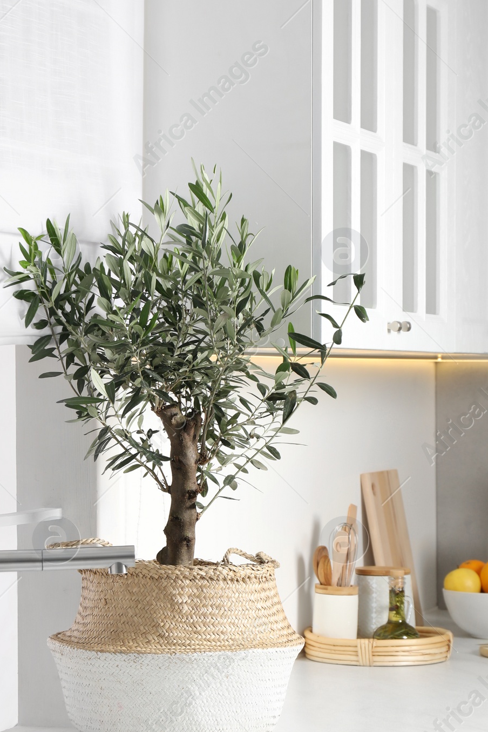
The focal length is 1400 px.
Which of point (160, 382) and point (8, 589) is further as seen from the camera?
point (8, 589)

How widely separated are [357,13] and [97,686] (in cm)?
122

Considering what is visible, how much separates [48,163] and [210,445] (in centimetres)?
48

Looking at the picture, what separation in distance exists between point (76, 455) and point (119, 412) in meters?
0.10

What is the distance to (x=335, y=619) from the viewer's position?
285 cm

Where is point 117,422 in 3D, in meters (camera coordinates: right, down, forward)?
(-0.20, 0.09, 2.24)

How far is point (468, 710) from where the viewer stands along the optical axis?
2343mm

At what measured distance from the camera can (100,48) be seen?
2.20 m

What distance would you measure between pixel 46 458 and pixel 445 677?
92 cm

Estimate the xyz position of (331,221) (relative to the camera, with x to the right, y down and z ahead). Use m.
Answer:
(0.15, -0.24, 2.36)

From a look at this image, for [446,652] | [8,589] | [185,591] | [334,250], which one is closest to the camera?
[185,591]

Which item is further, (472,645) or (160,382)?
(472,645)

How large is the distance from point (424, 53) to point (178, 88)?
593 mm

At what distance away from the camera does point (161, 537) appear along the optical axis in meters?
2.43

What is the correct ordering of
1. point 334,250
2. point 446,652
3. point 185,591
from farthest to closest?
point 446,652 → point 334,250 → point 185,591

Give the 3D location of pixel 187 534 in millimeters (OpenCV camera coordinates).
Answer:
(-84, 251, 2083)

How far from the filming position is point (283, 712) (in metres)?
2.32

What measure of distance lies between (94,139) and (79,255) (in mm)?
291

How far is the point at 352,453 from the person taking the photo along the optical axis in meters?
3.26

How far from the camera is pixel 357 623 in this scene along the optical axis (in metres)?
2.90

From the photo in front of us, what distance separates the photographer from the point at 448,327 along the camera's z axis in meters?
2.87

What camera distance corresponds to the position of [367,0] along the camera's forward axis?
2.47m

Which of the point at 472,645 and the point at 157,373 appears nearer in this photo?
the point at 157,373
